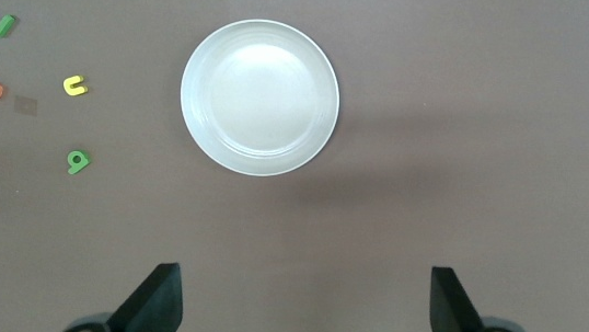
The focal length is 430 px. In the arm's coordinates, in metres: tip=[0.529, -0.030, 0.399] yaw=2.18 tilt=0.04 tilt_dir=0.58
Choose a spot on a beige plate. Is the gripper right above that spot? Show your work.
Beige plate: pixel (260, 96)
Where the gripper would land: (326, 119)
Gap right in the picture ≈ -0.087 m
Gap up in the picture ≈ 0.029 m
Picture right, in the arm's axes = (cos(yaw), sin(yaw)) = (cos(2.18), sin(2.18)) = (-0.572, 0.820)
Picture up, in the arm's axes = (-sin(yaw), cos(yaw)) = (-0.820, -0.572)
Move = gap right * picture right + gap up * picture up = -0.087 * (-0.572, 0.820) + 0.029 * (-0.820, -0.572) = (0.026, -0.088) m
Goal = tip + move = (0.529, -0.030) + (0.026, -0.088) = (0.555, -0.118) m
Distance to move = sqrt(0.026^2 + (-0.088)^2) = 0.092 m
Lined up (within 0.02 m)? 0.092 >= 0.02, so no
